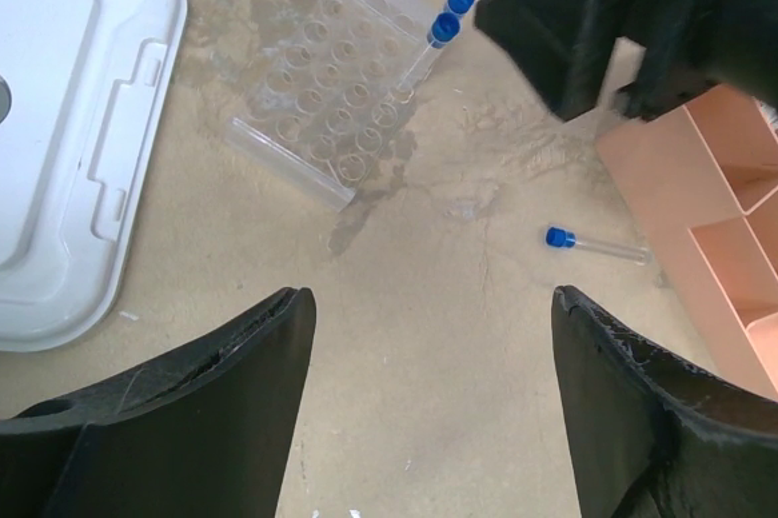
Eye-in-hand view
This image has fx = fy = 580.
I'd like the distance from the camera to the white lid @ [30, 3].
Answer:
282 mm
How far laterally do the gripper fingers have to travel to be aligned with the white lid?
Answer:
left: 207 mm
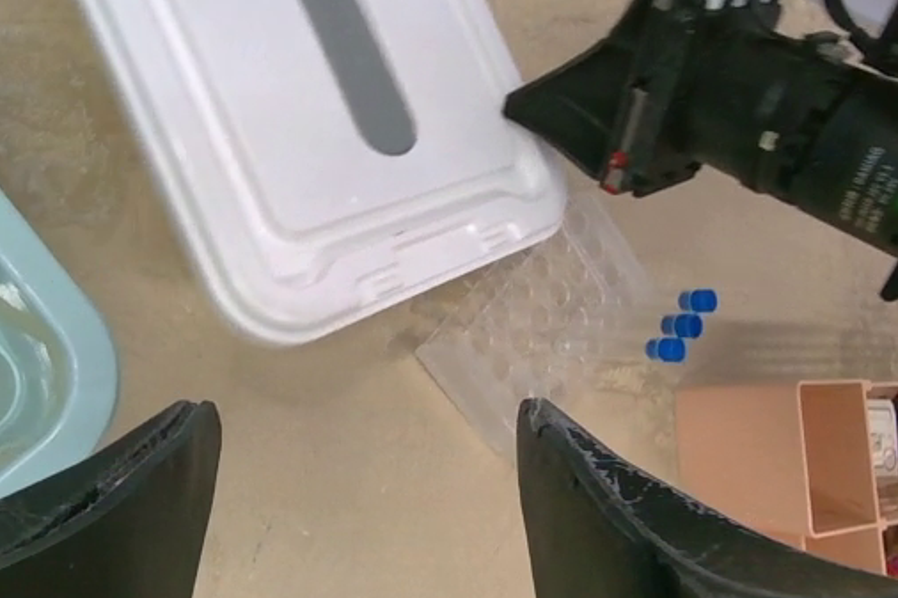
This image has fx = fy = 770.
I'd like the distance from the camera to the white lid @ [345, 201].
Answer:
331 mm
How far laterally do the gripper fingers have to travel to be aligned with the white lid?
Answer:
left: 18 mm
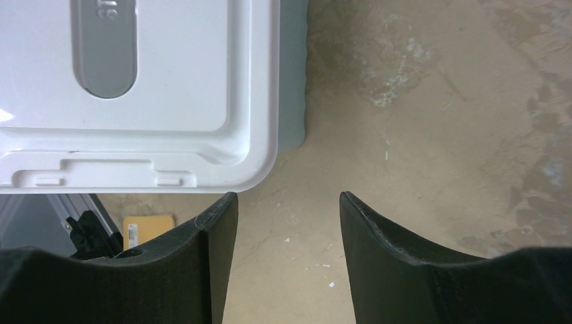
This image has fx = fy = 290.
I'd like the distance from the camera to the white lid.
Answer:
200 mm
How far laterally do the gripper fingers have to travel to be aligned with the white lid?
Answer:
left: 76 mm
